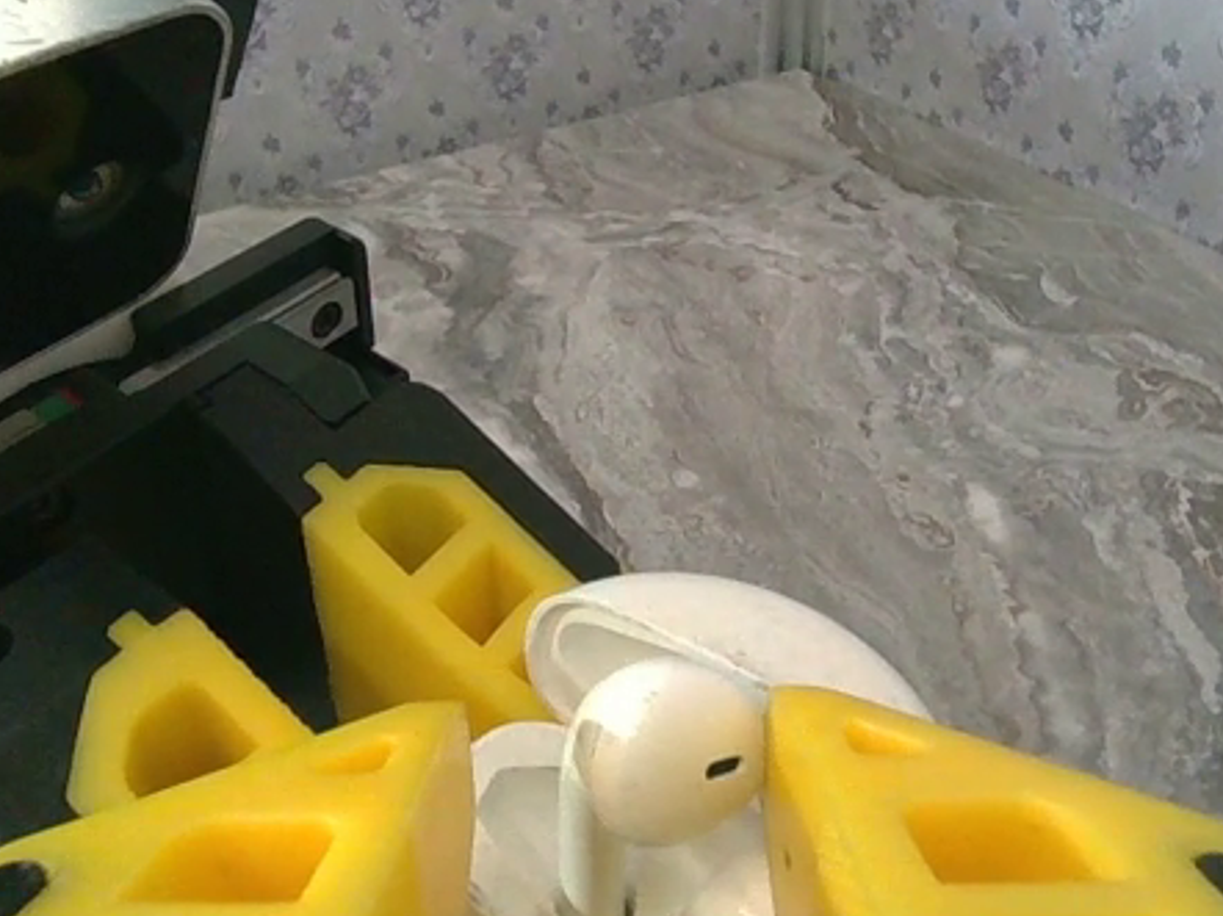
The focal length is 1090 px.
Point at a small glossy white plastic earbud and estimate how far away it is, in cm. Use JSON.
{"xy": [662, 759], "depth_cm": 8.2}
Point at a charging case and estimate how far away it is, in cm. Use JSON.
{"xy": [742, 629], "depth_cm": 10.4}
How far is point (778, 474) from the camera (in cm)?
42.7
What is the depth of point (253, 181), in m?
0.70
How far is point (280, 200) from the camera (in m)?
0.66
